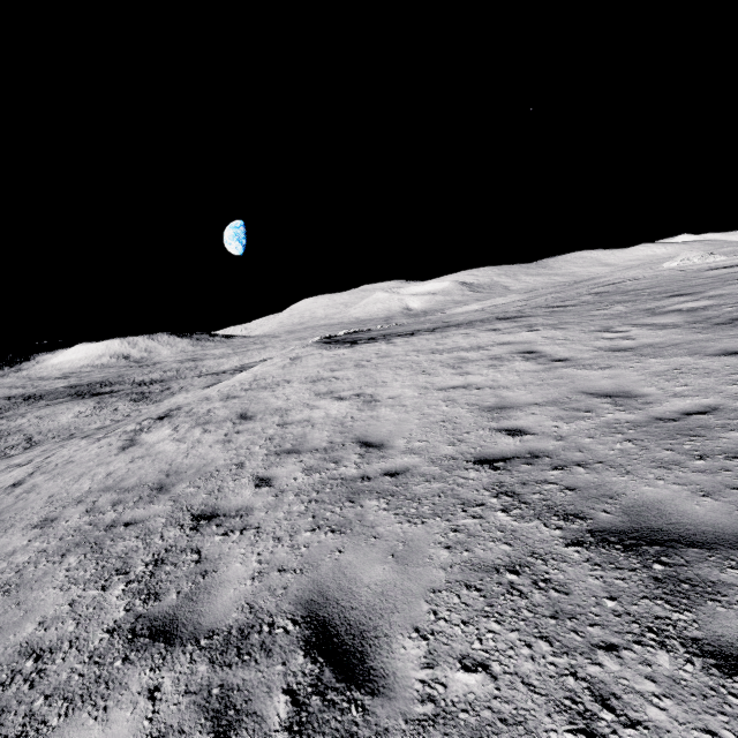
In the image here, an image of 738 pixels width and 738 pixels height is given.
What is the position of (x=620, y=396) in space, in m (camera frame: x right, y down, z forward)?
(4.14, 0.45, 6.07)

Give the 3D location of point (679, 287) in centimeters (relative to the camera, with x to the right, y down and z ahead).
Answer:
(1140, -298, 1354)

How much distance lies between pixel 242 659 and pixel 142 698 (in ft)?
2.29

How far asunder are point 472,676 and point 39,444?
47.0 m

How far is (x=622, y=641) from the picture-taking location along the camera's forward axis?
2.07 meters

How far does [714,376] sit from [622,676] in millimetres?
5866

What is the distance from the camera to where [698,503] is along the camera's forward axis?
3.09m

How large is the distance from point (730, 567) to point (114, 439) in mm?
16926

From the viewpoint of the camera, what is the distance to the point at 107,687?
2.74 meters

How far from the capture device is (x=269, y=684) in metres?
2.39

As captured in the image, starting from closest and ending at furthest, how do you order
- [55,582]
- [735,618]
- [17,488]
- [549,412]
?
1. [735,618]
2. [55,582]
3. [549,412]
4. [17,488]

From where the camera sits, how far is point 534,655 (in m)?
2.11

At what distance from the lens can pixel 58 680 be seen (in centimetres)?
293

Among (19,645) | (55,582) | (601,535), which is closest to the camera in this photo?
(601,535)

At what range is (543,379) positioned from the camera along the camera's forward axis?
7.83 metres

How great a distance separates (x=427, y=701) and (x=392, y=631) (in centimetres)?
54

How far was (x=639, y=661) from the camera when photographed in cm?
194

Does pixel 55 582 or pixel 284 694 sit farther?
pixel 55 582

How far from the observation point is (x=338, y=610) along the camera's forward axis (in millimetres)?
2863

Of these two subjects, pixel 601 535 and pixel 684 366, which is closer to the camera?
pixel 601 535

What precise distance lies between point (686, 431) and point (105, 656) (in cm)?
638

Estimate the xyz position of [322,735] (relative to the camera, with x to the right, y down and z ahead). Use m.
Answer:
(-0.25, 1.98, 2.00)

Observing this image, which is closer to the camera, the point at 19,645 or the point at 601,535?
the point at 601,535
